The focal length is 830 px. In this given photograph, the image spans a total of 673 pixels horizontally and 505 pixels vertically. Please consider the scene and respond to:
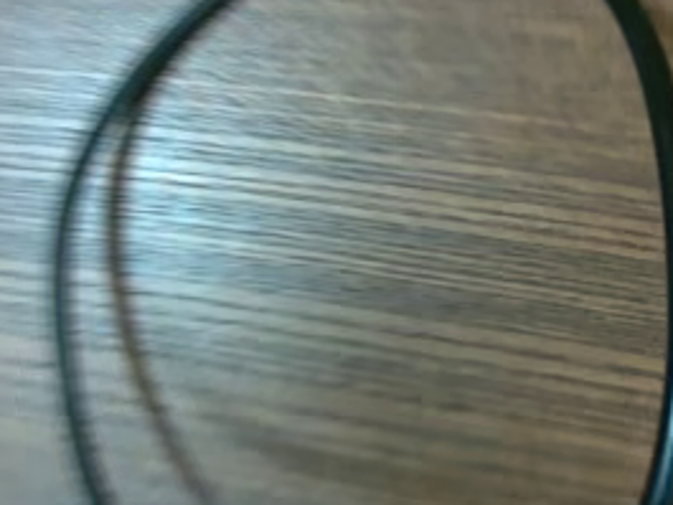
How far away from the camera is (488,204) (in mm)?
127

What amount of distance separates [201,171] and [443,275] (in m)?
0.044

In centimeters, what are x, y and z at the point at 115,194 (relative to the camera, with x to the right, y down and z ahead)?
(-3.7, -1.0, 14.5)

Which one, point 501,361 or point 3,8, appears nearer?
point 501,361

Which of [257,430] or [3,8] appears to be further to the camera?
[3,8]

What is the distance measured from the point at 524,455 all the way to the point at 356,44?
0.070 meters

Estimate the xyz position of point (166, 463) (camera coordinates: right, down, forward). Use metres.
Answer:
(-0.028, 0.035, 0.139)

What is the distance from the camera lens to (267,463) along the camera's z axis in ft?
0.439

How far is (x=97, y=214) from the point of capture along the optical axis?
146mm

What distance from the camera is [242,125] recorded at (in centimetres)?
14.0

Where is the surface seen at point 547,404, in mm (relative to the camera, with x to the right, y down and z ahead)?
(32, 23, 122)

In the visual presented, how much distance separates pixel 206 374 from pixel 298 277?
22mm

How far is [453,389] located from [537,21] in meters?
0.058

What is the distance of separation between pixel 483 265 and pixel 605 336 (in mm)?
21

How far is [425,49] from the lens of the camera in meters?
0.132

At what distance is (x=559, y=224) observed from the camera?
123 mm

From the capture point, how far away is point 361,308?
13.1 cm

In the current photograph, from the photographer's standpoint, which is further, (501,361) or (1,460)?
(1,460)

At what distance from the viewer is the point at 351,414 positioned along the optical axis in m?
0.130

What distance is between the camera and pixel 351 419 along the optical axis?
13.0 centimetres
